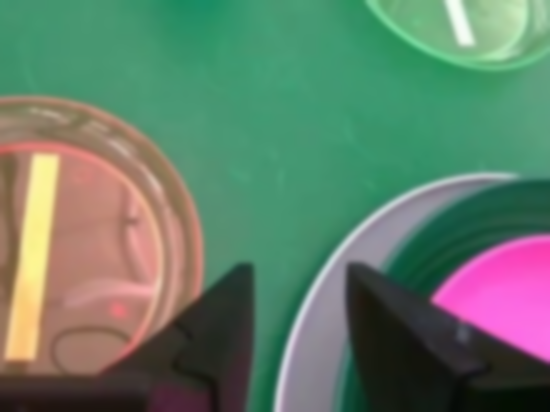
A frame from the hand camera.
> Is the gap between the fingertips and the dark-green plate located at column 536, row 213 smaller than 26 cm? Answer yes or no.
yes
